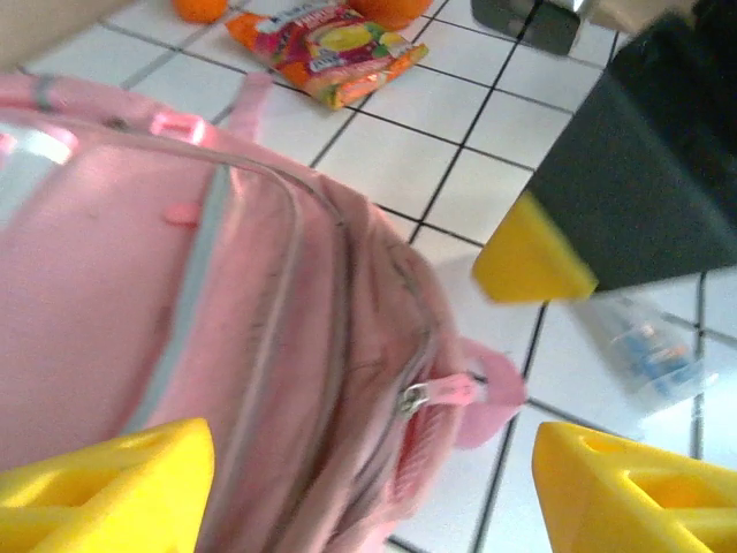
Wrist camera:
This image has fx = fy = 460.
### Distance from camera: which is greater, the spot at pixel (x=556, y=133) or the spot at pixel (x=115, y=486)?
the spot at pixel (x=556, y=133)

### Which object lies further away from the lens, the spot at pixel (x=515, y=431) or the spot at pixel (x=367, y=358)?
the spot at pixel (x=515, y=431)

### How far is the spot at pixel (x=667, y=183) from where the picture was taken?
roughly 0.112 m

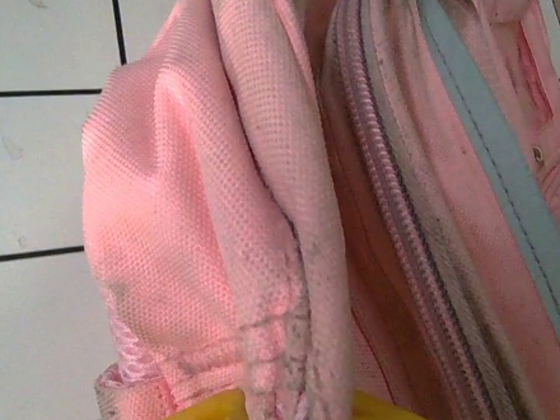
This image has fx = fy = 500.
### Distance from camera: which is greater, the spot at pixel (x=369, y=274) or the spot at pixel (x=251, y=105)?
the spot at pixel (x=369, y=274)

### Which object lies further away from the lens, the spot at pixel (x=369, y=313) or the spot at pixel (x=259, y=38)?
the spot at pixel (x=369, y=313)

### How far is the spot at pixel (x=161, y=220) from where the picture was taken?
roughly 0.084 m

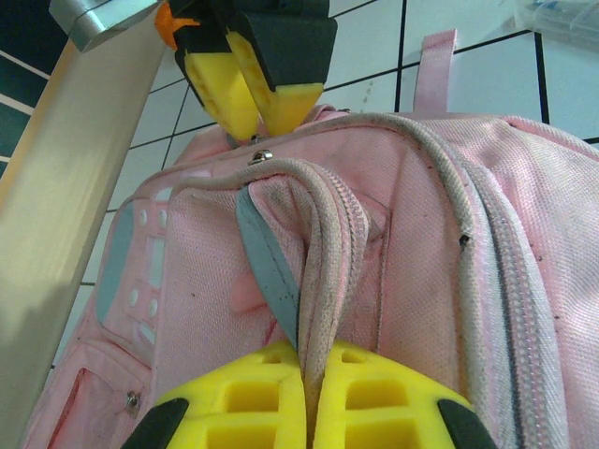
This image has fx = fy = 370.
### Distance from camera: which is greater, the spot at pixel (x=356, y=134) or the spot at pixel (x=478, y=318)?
the spot at pixel (x=356, y=134)

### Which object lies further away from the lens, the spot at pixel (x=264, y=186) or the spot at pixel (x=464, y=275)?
the spot at pixel (x=264, y=186)

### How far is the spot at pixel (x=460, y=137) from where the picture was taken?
roughly 0.116 m

